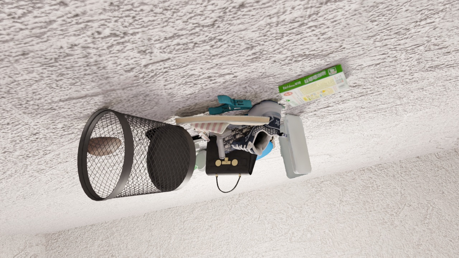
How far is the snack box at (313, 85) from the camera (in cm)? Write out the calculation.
Opposite edges: (282, 96), (345, 75)
Physical span across the line of sight ~ 18.1 cm
Span in pixels = sqrt((345 - 282)**2 + (96 - 75)**2) = 66 px
Focal length ~ 330 px
Depth = focal length * physical span / span in pixels = 330 * 18.1 / 66 = 90.5 cm
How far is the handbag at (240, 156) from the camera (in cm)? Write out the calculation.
Opposite edges: (206, 155), (257, 155)
Physical span across the line of sight ~ 17.5 cm
Span in pixels = 257 - 206 = 51 px
Depth = focal length * physical span / span in pixels = 330 * 17.5 / 51 = 113.2 cm
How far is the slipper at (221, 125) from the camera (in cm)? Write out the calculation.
Opposite edges: (176, 122), (268, 122)
Physical span across the line of sight ~ 25.7 cm
Span in pixels = 268 - 176 = 92 px
Depth = focal length * physical span / span in pixels = 330 * 25.7 / 92 = 92.2 cm
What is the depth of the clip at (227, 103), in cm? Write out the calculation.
Opposite edges: (208, 108), (251, 101)
Physical span across the line of sight ~ 11.7 cm
Span in pixels = sqrt((251 - 208)**2 + (108 - 101)**2) = 44 px
Depth = focal length * physical span / span in pixels = 330 * 11.7 / 44 = 87.7 cm
